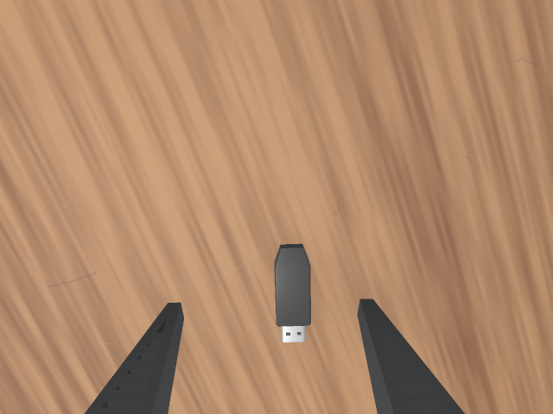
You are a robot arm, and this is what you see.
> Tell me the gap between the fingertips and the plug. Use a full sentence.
From the fingertips, the distance to the plug comes to 10 mm.
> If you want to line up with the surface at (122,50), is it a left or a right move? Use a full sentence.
Horizontally, the surface at (122,50) is offset from the gripper to the left.
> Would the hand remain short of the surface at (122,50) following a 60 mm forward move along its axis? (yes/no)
No
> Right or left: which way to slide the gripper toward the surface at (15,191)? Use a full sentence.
With respect to the fingers, the surface at (15,191) is located on the left.
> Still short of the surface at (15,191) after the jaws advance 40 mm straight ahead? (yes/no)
No
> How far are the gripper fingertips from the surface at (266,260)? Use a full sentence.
The separation between the fingertips and the surface at (266,260) measures 16 mm.
